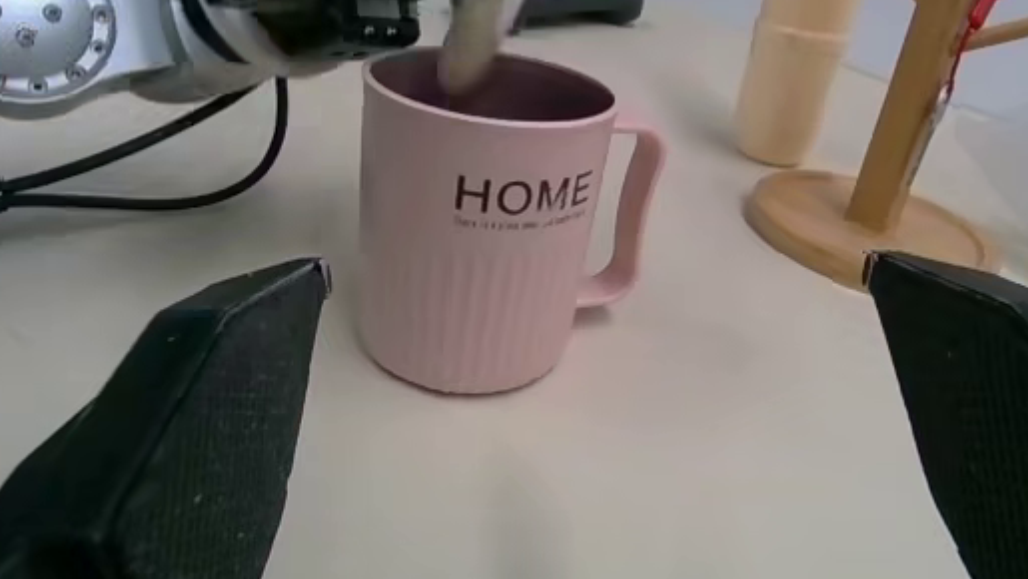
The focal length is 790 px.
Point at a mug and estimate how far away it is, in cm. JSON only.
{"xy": [478, 192], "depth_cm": 22.5}
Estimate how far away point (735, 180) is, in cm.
47.9
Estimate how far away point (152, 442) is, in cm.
6.0
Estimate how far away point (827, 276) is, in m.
0.382
